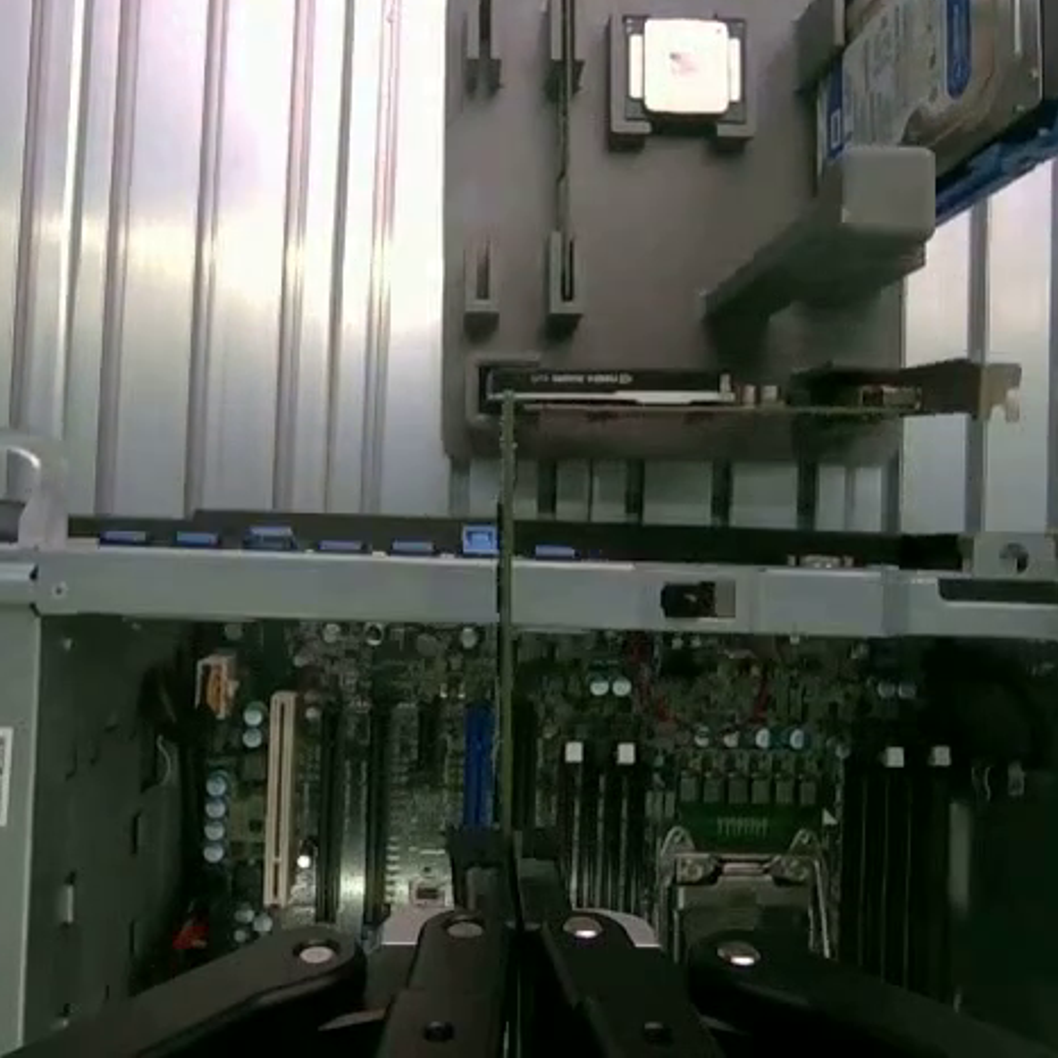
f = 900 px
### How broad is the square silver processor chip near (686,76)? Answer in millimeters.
44

